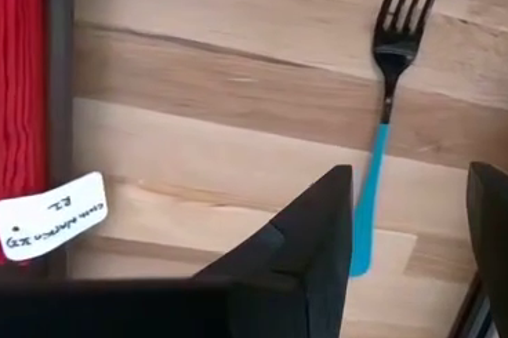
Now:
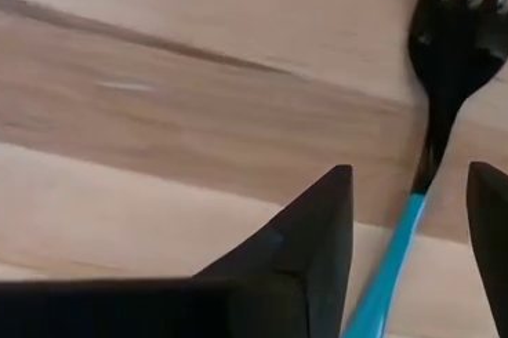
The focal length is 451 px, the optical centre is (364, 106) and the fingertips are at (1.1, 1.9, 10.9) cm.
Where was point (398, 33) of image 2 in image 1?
[367, 47]
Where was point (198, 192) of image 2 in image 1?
[272, 137]
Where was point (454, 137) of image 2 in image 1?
[396, 95]
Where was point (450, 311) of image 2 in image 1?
[409, 208]
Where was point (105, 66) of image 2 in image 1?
[232, 70]
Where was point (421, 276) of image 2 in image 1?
[390, 185]
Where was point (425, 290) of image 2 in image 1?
[393, 195]
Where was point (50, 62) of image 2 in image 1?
[206, 70]
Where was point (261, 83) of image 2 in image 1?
[307, 74]
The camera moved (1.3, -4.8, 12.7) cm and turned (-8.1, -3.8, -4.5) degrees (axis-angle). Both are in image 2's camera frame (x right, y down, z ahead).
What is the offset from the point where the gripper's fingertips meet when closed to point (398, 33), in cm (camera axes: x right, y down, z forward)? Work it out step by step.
In image 1: (367, 47)
Lens distortion: small
With the camera's turn undone = (367, 47) rotated by (8.1, 3.8, 4.5) degrees = (405, -18)
Shift in y = -18 - 33 = -51 px
Pixels from centre = -18 - 106 = -124 px
Depth = (focal length * move down - pixels from centre * move ahead) / shift = (451 * (-4.8) - (-124) * 12.7) / (-51) = (-2164.8 - (-1574.8)) / (-51) = -590 / (-51) = 11.6 cm
Right of the camera = (x - centre x) * depth / focal length = (398 - 364) * 11.6 / 451 = 0.9 cm
Down from the camera = (y - centre y) * depth / focal length = (33 - 106) * 11.6 / 451 = -1.9 cm
From the fingertips = (right, down, depth) - fingertips = (0.9, -1.9, 11.6) - (1.1, 1.9, 10.9) = (-0.2, -3.8, 0.7) cm
Between the fingers? no
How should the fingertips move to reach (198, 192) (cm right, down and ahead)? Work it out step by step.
In image 1: (272, 137)
Lens distortion: small
With the camera's turn undone = (272, 137) rotated by (8.1, 3.8, 4.5) degrees = (303, 67)
Shift in y = 67 - 192 = -125 px
Pixels from centre = 67 - 106 = -39 px
Depth = (focal length * move down - pixels from centre * move ahead) / shift = (451 * (-4.8) - (-39) * 12.7) / (-125) = (-2164.8 - (-495.3)) / (-125) = -1669.5 / (-125) = 13.4 cm
Right of the camera = (x - centre x) * depth / focal length = (198 - 364) * 13.4 / 451 = -4.9 cm
Down from the camera = (y - centre y) * depth / focal length = (192 - 106) * 13.4 / 451 = 2.6 cm
From the fingertips = (right, down, depth) - fingertips = (-4.9, 2.6, 13.4) - (1.1, 1.9, 10.9) = (-6.0, 0.7, 2.5) cm
Between the fingers? no
